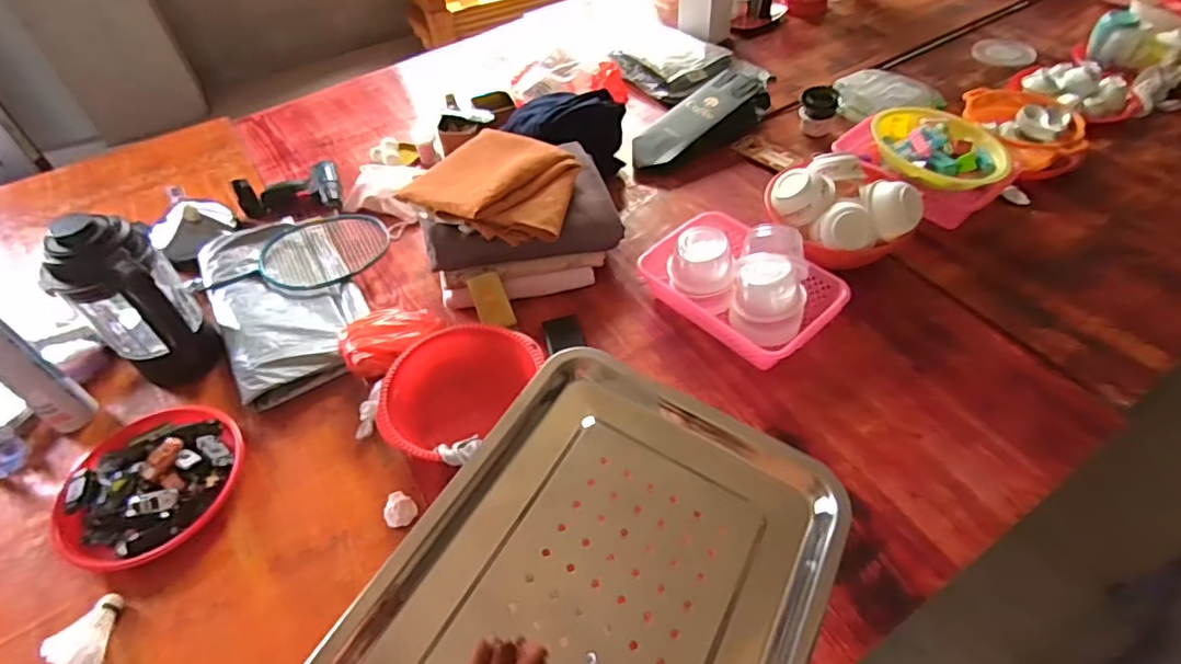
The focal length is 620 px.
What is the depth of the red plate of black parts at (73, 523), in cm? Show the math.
Edges: (57, 549), (239, 428)
Actual size ≈ 31.6 cm
Size in pixels = sqrt((239 - 57)^2 + (549 - 428)^2) = 219 px
Depth = focal length * actual size / size in pixels = 620 * 31.6 / 219 = 89.5 cm
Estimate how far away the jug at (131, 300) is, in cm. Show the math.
Edges: (50, 222), (215, 364)
Actual size ≈ 34.2 cm
Size in pixels = sqrt((215 - 50)^2 + (364 - 222)^2) = 218 px
Depth = focal length * actual size / size in pixels = 620 * 34.2 / 218 = 97.3 cm
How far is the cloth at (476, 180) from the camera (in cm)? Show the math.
Edges: (398, 190), (558, 237)
Actual size ≈ 28.6 cm
Size in pixels = sqrt((558 - 398)^2 + (237 - 190)^2) = 167 px
Depth = focal length * actual size / size in pixels = 620 * 28.6 / 167 = 106.2 cm
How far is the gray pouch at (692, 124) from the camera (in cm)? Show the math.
Edges: (636, 170), (765, 74)
Actual size ≈ 35.5 cm
Size in pixels = sqrt((765 - 636)^2 + (170 - 74)^2) = 161 px
Depth = focal length * actual size / size in pixels = 620 * 35.5 / 161 = 136.7 cm
